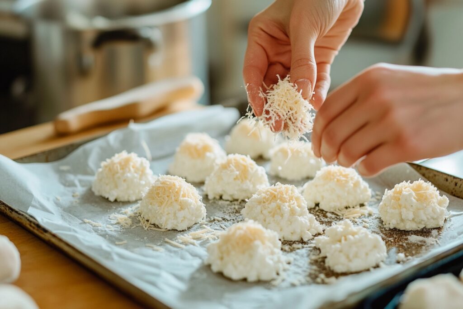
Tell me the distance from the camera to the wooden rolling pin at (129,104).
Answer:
1.290 metres
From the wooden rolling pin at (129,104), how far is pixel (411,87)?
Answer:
0.552 metres
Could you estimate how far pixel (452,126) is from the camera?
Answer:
0.846 metres
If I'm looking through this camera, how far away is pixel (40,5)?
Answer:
1.543 metres
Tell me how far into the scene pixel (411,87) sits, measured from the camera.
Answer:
0.844 metres
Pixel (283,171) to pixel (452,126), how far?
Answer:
0.332 metres
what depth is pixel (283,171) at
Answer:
1.139 metres
